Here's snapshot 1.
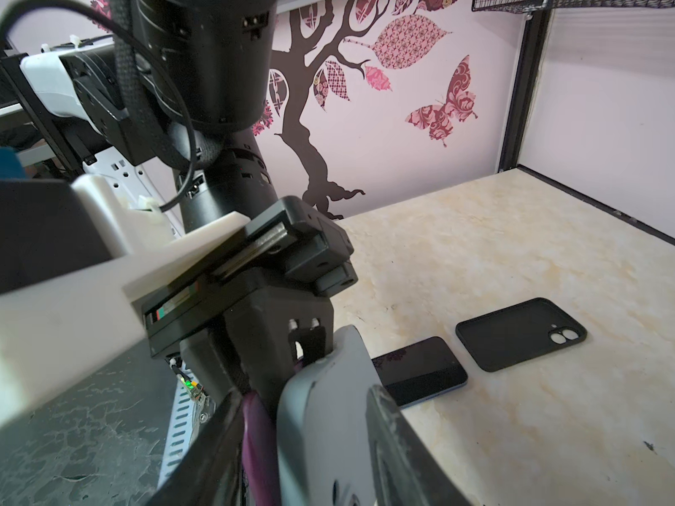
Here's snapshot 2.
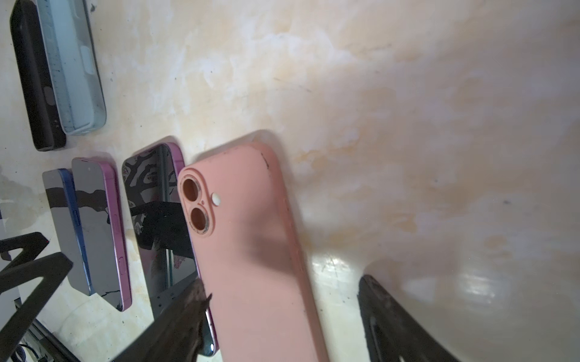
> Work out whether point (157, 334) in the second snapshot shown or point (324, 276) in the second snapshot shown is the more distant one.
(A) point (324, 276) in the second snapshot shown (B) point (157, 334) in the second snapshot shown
A
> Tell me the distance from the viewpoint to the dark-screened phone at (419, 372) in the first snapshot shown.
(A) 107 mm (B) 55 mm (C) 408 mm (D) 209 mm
C
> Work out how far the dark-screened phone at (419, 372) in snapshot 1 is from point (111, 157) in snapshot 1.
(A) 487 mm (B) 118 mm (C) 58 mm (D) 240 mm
A
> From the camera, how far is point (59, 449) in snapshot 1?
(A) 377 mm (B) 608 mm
A
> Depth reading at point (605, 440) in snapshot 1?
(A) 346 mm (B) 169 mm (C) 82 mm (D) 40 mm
A
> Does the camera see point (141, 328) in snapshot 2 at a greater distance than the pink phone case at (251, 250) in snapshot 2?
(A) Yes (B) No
A
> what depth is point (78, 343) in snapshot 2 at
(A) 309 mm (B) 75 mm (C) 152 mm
A
